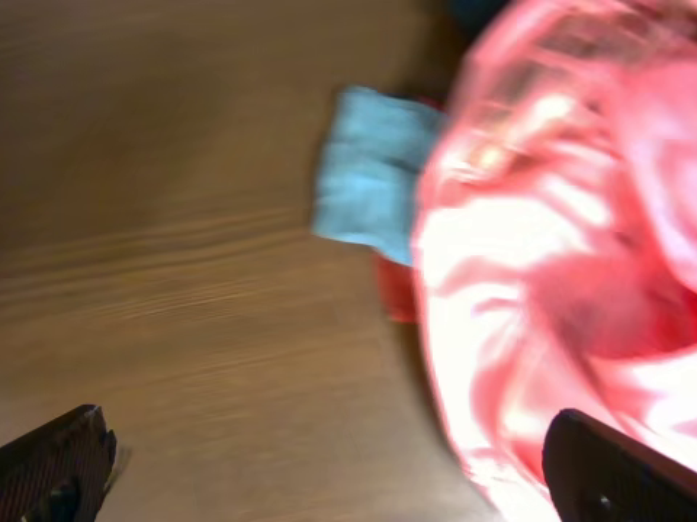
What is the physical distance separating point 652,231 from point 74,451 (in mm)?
275

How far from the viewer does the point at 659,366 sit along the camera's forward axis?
0.697ft

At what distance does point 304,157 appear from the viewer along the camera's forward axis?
320 mm

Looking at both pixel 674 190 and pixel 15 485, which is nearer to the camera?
pixel 15 485

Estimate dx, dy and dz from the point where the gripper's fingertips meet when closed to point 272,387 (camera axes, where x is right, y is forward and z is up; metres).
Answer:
(-0.045, 0.211, -0.048)

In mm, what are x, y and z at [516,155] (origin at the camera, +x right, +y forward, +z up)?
(92, 262, 58)

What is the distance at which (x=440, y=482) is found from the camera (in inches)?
12.00

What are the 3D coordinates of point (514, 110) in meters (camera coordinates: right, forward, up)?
(0.089, 0.255, 0.080)

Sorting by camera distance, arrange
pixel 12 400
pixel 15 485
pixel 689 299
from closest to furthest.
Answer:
pixel 15 485, pixel 689 299, pixel 12 400

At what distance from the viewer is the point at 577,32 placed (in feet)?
0.834

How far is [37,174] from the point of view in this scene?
0.312 metres

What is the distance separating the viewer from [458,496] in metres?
0.304

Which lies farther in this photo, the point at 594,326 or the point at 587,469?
the point at 594,326

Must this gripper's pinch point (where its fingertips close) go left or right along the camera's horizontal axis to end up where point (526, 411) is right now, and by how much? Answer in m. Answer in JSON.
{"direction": "right", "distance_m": 0.099}

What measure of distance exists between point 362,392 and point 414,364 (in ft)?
0.127

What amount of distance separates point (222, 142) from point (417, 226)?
14.8 centimetres

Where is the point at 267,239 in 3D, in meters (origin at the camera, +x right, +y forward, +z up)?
(-0.054, 0.314, 0.014)

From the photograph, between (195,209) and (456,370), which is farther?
(195,209)

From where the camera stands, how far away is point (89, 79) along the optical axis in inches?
12.61

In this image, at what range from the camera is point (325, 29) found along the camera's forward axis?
1.083 feet

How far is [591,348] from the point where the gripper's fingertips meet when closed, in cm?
20.0

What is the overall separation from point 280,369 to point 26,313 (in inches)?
6.87

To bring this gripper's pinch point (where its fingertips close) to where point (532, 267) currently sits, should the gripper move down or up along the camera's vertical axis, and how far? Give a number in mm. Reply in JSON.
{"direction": "up", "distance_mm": 31}

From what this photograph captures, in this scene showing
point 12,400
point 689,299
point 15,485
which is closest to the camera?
point 15,485

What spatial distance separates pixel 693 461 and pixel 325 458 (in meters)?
0.193

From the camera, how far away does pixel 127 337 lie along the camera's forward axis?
30.5cm

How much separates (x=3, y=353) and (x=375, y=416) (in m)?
0.250
